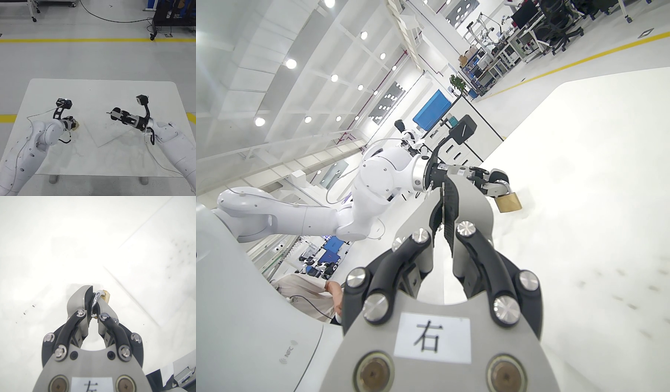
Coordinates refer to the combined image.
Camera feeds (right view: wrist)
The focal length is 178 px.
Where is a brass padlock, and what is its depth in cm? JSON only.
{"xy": [508, 203], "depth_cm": 33.5}
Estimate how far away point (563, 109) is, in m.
0.446
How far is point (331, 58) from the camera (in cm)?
350.5
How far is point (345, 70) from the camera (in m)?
4.100
